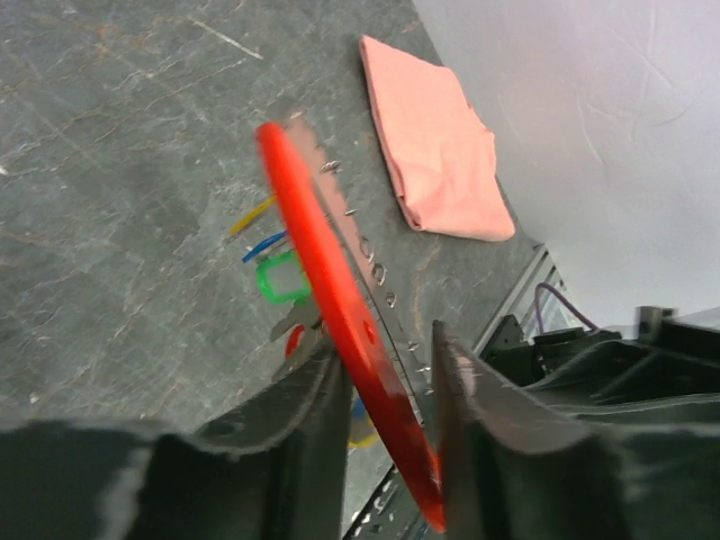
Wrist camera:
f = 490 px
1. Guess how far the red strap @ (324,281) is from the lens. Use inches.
It's roughly 4.2 in from the lens.
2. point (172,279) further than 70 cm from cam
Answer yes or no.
no
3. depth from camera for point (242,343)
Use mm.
359 mm or so.
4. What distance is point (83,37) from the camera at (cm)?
I'd say 33.8 cm.
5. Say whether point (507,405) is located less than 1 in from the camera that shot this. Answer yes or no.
no
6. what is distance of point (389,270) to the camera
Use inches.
About 19.5 in.
